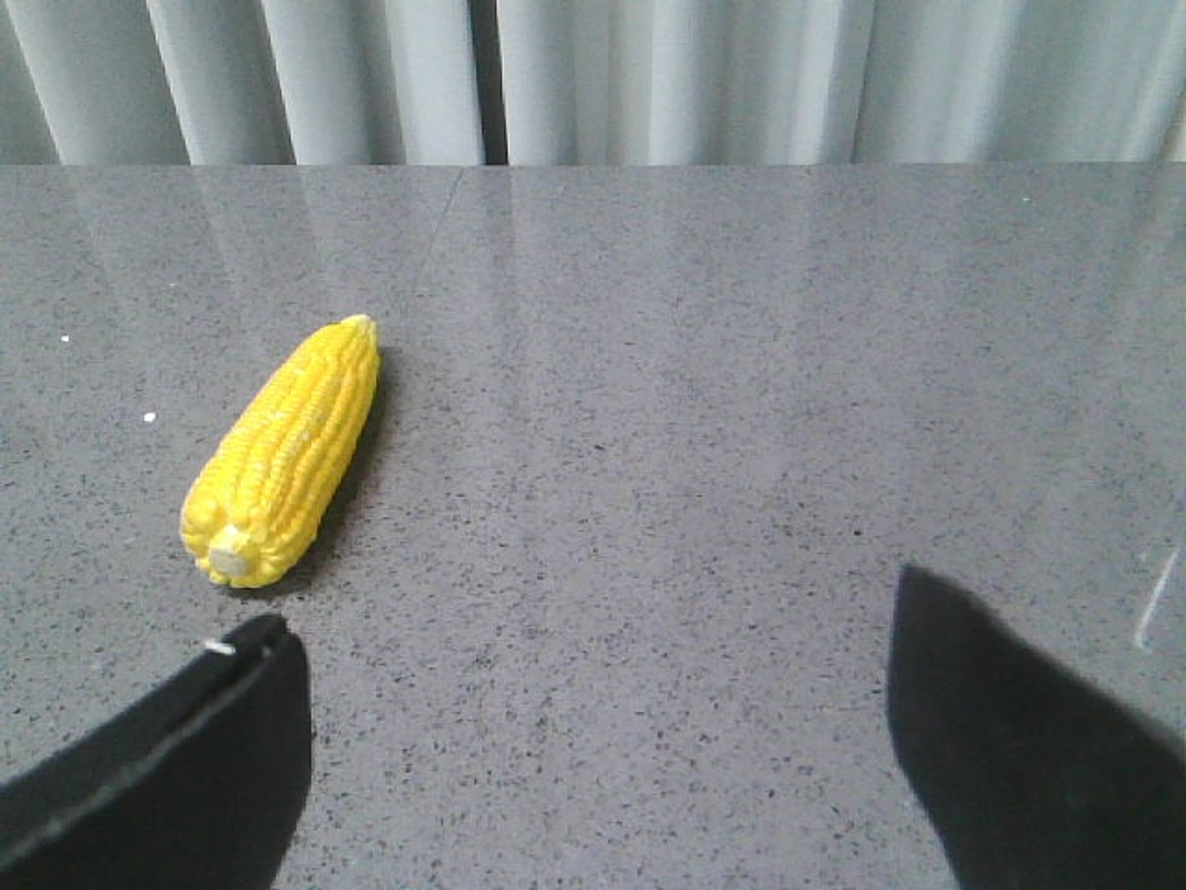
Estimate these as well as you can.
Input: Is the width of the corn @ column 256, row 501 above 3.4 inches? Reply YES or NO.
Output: NO
